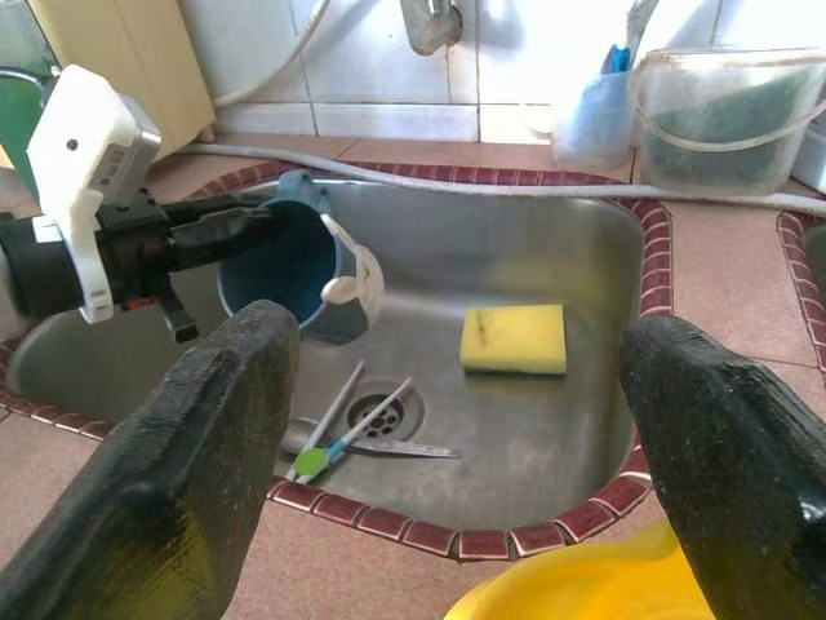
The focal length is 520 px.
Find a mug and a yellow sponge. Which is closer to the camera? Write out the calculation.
Mug: at (340, 289), depth ≈ 27.2 cm
Yellow sponge: at (506, 339), depth ≈ 48.2 cm
Compare the depths: 27.2 < 48.2
Answer: mug
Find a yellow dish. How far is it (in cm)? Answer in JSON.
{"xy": [638, 578], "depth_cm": 8.2}
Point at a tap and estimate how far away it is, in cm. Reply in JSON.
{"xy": [431, 20], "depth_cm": 41.7}
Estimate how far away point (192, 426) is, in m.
0.061
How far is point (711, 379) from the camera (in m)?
0.072
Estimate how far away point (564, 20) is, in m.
0.442
